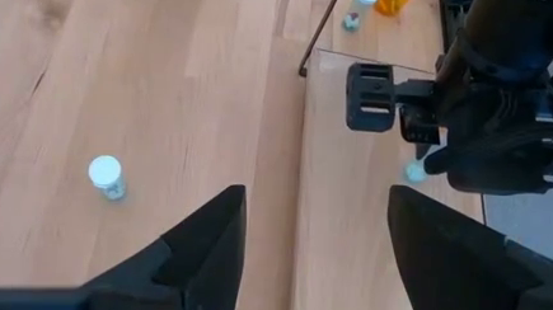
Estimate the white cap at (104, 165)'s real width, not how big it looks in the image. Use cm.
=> around 2.6 centimetres
